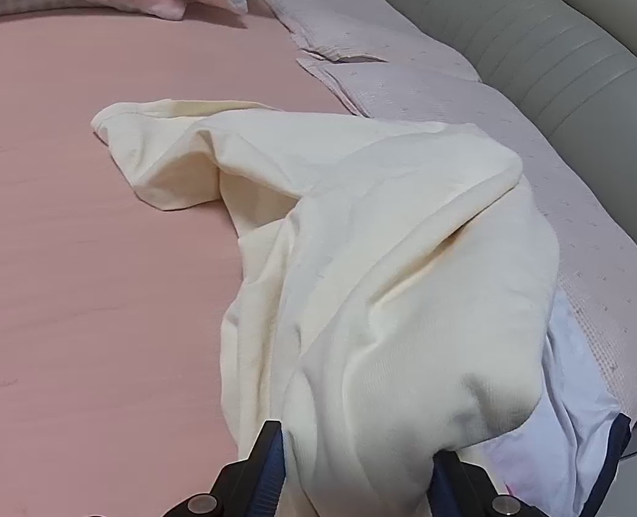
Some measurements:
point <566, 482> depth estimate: 15.3 cm
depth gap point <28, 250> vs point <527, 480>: 5.4 cm
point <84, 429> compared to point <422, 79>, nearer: Point <84, 429>
